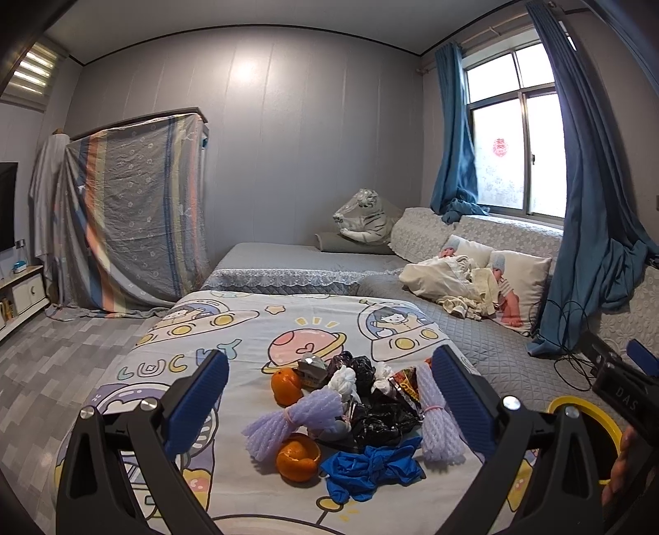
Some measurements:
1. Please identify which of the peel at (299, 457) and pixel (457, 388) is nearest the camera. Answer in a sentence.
Pixel (457, 388) is closer.
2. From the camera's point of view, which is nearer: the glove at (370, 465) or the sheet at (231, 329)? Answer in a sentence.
The glove is closer.
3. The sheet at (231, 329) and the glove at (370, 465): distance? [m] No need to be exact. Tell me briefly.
Straight line: 0.42 meters.
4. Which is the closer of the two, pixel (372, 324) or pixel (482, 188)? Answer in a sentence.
It looks like pixel (372, 324) is nearer.
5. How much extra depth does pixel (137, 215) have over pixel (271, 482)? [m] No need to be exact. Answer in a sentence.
My estimate is 1.33 meters.
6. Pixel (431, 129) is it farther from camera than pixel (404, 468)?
Yes
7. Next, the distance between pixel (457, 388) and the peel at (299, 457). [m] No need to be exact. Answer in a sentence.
It comes to 0.22 meters.
